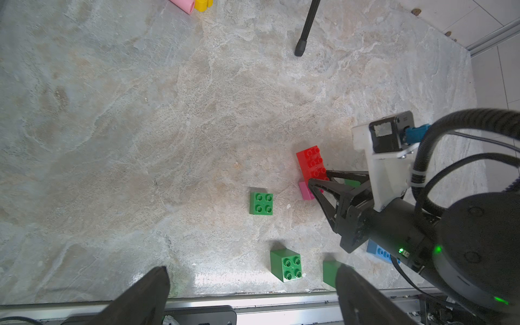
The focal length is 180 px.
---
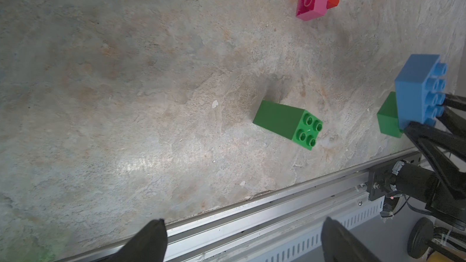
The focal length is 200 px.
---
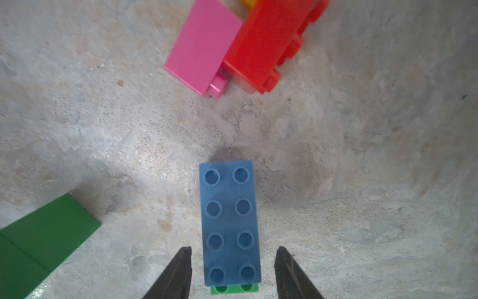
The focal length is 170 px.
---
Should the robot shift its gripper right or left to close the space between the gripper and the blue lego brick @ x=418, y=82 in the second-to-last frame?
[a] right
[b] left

a

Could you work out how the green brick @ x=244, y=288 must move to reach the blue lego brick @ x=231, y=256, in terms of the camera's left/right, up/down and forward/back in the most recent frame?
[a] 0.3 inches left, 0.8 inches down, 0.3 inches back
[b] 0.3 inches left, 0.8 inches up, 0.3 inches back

b

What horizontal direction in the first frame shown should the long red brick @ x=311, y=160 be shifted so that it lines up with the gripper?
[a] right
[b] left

b

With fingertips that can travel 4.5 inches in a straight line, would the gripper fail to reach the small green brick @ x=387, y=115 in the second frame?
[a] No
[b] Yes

b

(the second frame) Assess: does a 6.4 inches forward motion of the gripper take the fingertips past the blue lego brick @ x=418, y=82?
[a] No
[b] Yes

b

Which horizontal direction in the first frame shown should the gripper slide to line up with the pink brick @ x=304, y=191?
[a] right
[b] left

a

